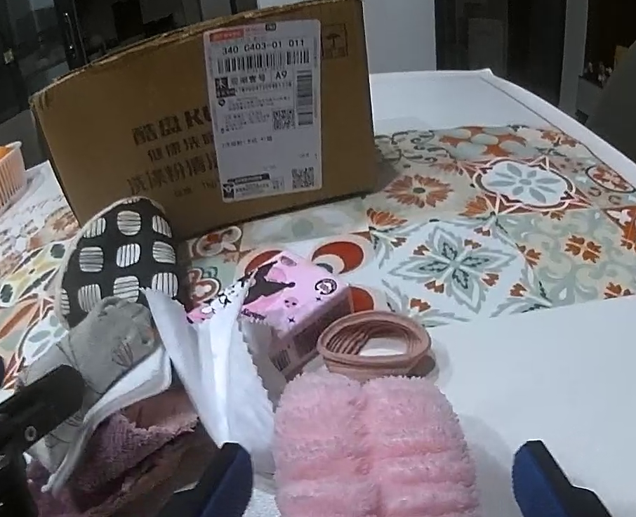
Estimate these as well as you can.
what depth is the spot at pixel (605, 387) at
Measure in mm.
Looking through the camera, the spot at pixel (605, 387) is about 162mm away.
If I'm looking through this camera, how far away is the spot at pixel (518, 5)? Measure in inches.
In camera coordinates, the spot at pixel (518, 5) has a depth of 106.4in.
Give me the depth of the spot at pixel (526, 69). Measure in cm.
In camera coordinates, the spot at pixel (526, 69) has a depth of 282.7cm.
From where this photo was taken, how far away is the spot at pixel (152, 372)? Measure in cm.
Along the camera's viewing axis, the spot at pixel (152, 372) is 15.3cm out.
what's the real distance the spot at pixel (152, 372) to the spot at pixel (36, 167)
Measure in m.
The spot at pixel (36, 167) lies at a distance from the spot at pixel (152, 372) of about 0.768m.
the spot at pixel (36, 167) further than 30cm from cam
Yes
